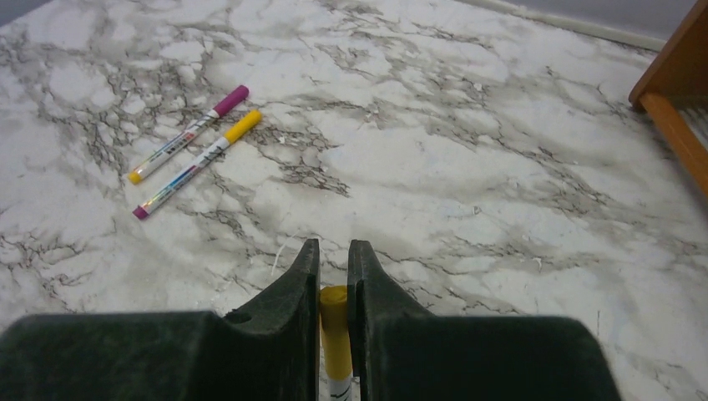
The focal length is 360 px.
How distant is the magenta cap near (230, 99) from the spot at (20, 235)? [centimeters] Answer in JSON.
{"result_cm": 20.9}
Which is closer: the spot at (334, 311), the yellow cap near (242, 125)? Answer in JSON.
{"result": "spot at (334, 311)"}
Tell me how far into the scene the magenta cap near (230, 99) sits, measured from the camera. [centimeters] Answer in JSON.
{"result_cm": 36.0}
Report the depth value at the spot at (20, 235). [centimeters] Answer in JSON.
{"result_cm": 29.4}
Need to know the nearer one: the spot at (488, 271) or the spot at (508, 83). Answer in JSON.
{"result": "spot at (488, 271)"}
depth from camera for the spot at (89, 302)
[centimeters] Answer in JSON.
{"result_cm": 25.9}
